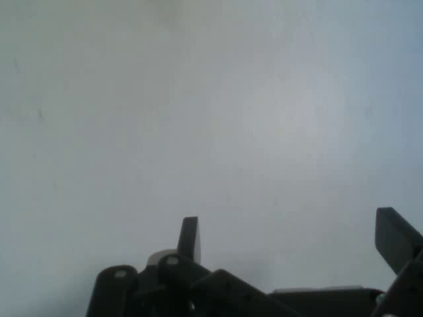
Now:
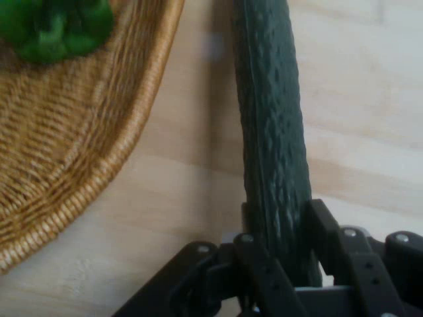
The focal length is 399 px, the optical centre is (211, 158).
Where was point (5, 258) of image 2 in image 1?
out of view
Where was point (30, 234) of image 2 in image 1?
out of view
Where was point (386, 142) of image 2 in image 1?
out of view
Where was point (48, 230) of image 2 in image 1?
out of view
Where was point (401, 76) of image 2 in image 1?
out of view
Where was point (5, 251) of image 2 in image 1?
out of view
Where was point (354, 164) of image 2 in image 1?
out of view
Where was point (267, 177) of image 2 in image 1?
out of view
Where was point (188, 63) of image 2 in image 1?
out of view
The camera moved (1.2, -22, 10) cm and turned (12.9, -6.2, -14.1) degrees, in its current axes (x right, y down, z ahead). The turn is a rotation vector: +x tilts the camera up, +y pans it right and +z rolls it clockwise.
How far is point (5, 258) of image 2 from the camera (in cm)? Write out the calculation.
In image 1: out of view, so can't triangulate
Depth ≈ 18.6 cm
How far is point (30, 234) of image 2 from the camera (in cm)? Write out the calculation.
In image 1: out of view, so can't triangulate
Depth ≈ 18.8 cm
